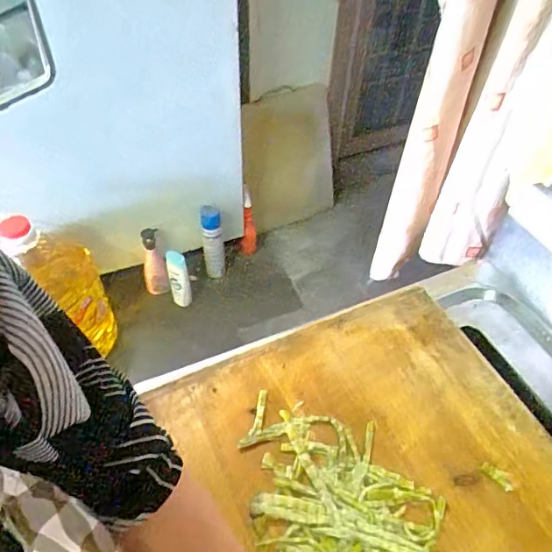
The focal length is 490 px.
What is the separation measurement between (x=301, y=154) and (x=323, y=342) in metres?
0.98

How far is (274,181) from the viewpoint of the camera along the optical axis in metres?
1.55

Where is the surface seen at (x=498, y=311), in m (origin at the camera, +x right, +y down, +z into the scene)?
(0.293, 0.047, 0.649)

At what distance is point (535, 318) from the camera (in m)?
0.63

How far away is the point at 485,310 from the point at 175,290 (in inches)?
38.21

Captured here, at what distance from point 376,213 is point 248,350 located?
1.03m

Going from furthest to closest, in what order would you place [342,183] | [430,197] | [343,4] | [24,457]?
[342,183], [430,197], [343,4], [24,457]

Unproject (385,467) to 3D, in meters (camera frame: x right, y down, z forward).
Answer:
(0.107, 0.187, 0.482)

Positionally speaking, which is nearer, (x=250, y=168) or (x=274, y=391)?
(x=274, y=391)

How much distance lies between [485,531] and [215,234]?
1150 millimetres

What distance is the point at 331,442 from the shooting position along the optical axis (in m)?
0.49

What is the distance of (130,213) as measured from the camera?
57.45 inches

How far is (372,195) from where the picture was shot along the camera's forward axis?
5.047ft

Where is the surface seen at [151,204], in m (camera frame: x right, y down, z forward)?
(-0.379, -0.217, 1.498)

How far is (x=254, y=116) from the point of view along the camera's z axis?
1332 millimetres

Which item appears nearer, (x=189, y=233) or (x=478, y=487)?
(x=478, y=487)

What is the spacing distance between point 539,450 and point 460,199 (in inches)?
27.74

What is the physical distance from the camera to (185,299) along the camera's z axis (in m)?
1.47

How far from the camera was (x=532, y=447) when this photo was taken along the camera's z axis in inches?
19.71

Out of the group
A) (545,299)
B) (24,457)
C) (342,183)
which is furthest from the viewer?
(342,183)

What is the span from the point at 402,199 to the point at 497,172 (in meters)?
0.23

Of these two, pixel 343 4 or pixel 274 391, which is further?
pixel 343 4

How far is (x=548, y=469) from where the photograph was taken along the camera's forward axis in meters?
0.49
